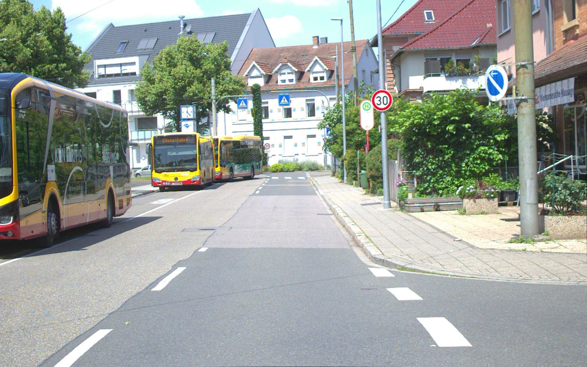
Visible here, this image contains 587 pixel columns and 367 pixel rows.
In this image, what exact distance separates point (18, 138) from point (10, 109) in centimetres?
50

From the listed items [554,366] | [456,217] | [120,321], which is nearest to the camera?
[554,366]

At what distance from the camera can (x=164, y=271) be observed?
48.9 ft

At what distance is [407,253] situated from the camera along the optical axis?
16674mm

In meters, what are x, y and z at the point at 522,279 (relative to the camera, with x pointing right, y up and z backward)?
(2.98, -1.27, -13.48)

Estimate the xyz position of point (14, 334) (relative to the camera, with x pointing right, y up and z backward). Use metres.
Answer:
(-2.50, -1.38, -9.45)

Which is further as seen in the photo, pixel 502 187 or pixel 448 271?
pixel 502 187

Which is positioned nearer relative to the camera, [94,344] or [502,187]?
[94,344]

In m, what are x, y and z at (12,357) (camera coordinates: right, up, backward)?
(-2.17, -1.37, -8.15)

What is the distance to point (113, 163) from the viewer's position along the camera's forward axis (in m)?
25.9

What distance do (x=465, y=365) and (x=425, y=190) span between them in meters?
20.9

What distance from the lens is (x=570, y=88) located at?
2229 cm

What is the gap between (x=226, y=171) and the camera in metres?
67.4

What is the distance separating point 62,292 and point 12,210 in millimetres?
5622

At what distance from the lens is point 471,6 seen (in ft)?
205

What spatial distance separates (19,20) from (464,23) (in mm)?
26910

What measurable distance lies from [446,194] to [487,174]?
1383mm

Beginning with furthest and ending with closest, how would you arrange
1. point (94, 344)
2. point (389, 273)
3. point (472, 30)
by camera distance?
point (472, 30)
point (389, 273)
point (94, 344)

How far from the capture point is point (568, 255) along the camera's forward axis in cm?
1536

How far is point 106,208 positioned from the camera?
2457cm

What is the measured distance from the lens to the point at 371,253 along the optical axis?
18097 millimetres

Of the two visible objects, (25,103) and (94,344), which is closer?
(94,344)

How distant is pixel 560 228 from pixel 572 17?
11.9 meters
